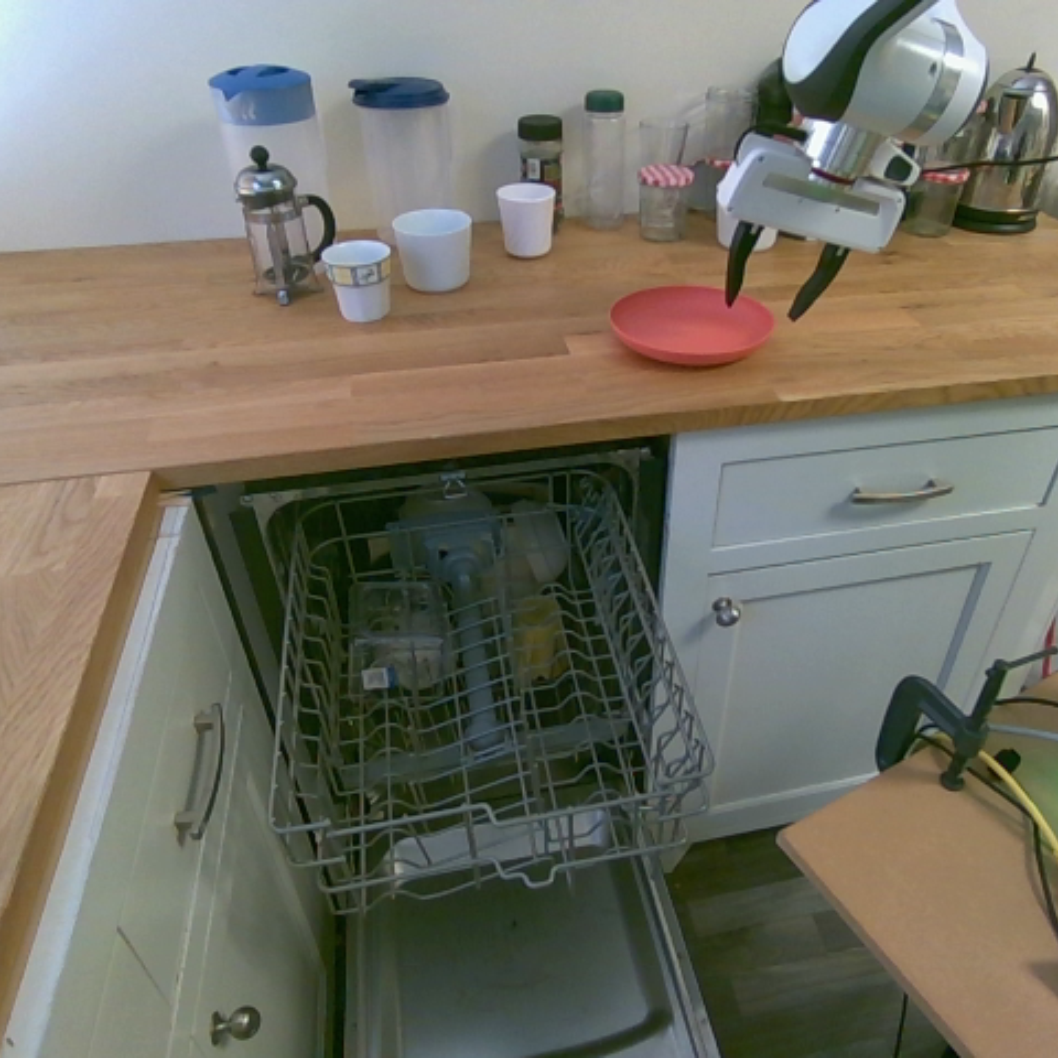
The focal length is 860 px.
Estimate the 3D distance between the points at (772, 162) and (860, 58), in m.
0.175
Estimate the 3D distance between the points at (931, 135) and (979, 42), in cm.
7.6
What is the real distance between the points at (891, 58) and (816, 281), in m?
0.285
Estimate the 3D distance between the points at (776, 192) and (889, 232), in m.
0.142
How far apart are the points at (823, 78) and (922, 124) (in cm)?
10.8
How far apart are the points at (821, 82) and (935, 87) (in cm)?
10.0
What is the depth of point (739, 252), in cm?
93.3
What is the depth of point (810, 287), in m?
0.973
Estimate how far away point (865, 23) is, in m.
0.662
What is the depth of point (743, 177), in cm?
86.3
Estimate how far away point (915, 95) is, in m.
0.719
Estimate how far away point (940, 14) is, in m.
0.730
